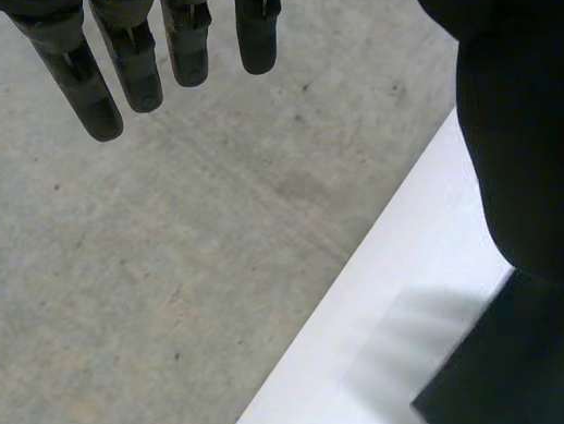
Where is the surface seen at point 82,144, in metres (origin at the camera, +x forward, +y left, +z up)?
(0.473, 0.222, 0.075)

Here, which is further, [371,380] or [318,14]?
[318,14]

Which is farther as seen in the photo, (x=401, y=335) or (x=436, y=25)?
(x=436, y=25)

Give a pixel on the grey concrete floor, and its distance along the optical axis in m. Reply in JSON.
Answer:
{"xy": [86, 295], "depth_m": 0.457}

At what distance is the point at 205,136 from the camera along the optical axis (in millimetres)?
501

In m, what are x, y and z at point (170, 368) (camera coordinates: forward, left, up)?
(0.467, 0.125, -0.176)

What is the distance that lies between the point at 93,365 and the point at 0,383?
9.4 cm

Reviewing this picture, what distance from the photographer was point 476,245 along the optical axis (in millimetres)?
301

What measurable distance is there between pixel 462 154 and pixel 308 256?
0.201 metres

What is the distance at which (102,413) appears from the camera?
44.8 centimetres

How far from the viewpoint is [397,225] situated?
1.512ft

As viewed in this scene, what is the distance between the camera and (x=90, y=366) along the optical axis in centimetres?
45.0

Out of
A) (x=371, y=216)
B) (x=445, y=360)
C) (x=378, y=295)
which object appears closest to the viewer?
(x=445, y=360)

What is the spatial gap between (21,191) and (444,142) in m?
0.479

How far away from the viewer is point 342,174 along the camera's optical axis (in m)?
0.531

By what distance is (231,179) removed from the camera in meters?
0.503

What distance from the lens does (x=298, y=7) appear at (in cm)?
54.0

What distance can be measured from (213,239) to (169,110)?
0.515 feet

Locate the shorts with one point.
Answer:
[531,416]
